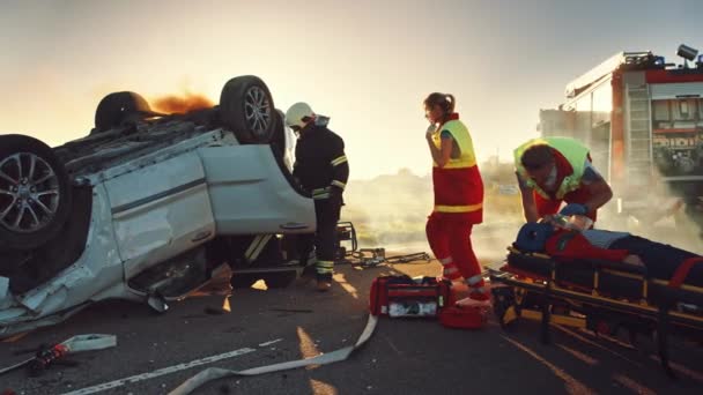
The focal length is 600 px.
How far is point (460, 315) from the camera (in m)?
3.992
